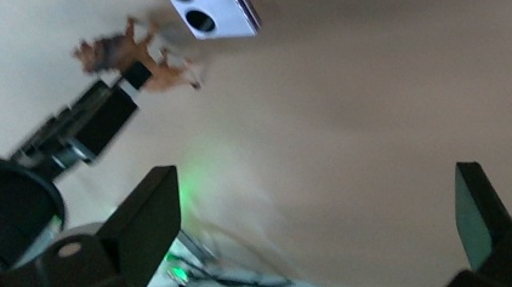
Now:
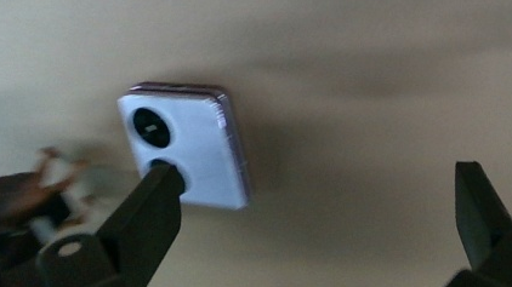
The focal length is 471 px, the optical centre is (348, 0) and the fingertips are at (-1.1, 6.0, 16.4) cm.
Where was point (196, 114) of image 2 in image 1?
out of view
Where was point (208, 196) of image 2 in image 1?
[230, 30]
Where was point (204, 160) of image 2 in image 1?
[219, 5]
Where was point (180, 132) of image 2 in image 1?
out of view
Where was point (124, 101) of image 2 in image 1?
out of view
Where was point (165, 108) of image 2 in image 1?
out of view
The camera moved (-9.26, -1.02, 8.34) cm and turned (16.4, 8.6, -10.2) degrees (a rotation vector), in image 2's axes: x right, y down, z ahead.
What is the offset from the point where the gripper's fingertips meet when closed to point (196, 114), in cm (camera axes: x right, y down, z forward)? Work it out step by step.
In image 1: out of view, so can't triangulate
Depth ≈ 29.1 cm
Right of the camera = (x − centre x) × depth / focal length = (196 − 348) × 29.1 / 471 = -9.4 cm
Down from the camera = (y − centre y) × depth / focal length = (114 − 0) × 29.1 / 471 = 7.0 cm
Offset = (right, down, depth) − fingertips = (-9.4, 7.0, 29.1) − (-1.1, 6.0, 16.4) = (-8.3, 1.0, 12.7) cm
Between the fingers? no
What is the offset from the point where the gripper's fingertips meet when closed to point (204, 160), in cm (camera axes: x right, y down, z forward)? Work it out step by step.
In image 1: (219, 5)
Lens distortion: small
Without the rotation = (219, 5) rotated by (-16.4, -8.6, 10.2) degrees = (121, 115)
Shift in x = 121 − 204 = -83 px
Pixels from centre = 121 − 348 = -227 px
Depth = (focal length × move right − pixels from centre × move ahead) / shift = (471 × (-9.26) − (-227) × 8.34) / (-83) = (-4361.46 − (-1893.18)) / (-83) = -2468.28 / (-83) = 29.7 cm
Right of the camera = (x − centre x) × depth / focal length = (204 − 348) × 29.7 / 471 = -9.1 cm
Down from the camera = (y − centre y) × depth / focal length = (160 − 0) × 29.7 / 471 = 10.1 cm
Offset = (right, down, depth) − fingertips = (-9.1, 10.1, 29.7) − (-1.1, 6.0, 16.4) = (-8.0, 4.1, 13.3) cm
Between the fingers? no
